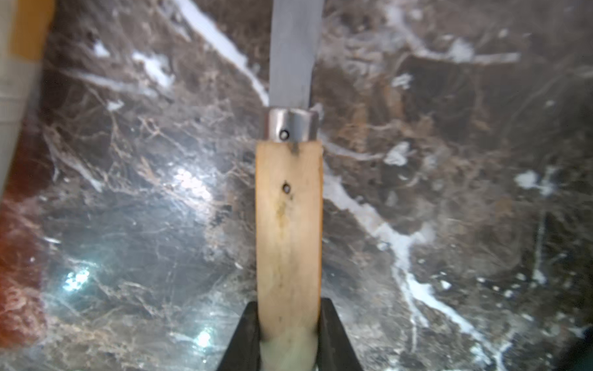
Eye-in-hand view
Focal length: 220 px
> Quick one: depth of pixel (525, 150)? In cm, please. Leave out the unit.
9.7
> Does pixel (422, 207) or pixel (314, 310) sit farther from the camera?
pixel (422, 207)
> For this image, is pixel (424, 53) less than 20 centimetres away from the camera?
Yes.
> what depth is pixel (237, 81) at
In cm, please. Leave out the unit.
7.6
